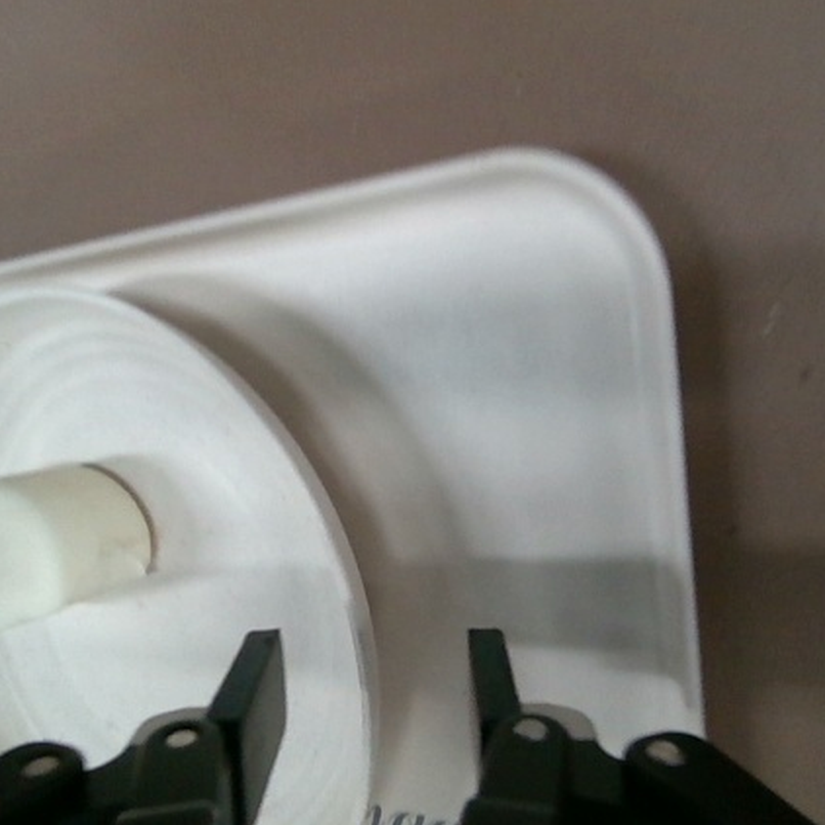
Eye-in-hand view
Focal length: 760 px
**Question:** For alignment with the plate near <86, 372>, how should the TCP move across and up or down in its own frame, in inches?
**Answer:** left by 3.7 inches, up by 2.3 inches

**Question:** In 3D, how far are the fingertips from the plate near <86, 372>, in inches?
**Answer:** roughly 5.4 inches

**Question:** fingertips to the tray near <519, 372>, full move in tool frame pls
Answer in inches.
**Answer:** right by 1.3 inches, up by 2.5 inches, forward by 0.7 inches

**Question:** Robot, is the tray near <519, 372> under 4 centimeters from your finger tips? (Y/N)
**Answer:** N

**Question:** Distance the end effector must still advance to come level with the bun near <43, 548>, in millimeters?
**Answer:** roughly 45 millimeters

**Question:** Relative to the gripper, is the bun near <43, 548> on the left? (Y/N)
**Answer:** Y

